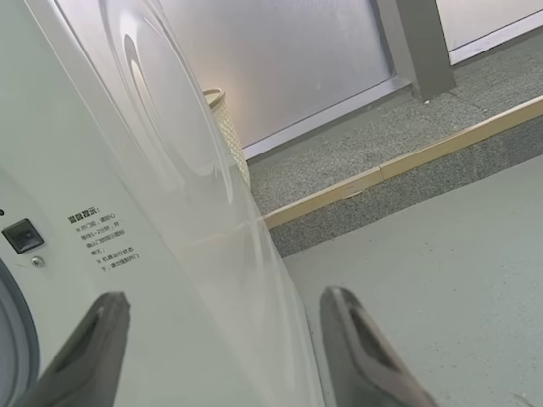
camera to pixel (x=328, y=228) longer than camera to pixel (x=374, y=294)? Write 1 for yes and 0 for no.
1
How far back from the lens is pixel (x=460, y=400)? [cm] A rough figure will do.
64
i need the depth for pixel (x=12, y=261)
[cm] A rough figure will do.
34
Find the depth of pixel (x=415, y=218). [cm] A rough figure will do.
104
From this vantage point, how far off is pixel (x=147, y=245)? [cm] A rough figure will do.
33
Please estimate how far pixel (x=460, y=400) lies from pixel (x=12, y=261). [cm] A rough figure will do.
57
Measure how far pixel (x=462, y=214) and pixel (x=415, y=218) are from each other. [cm] A rough figure will do.
9
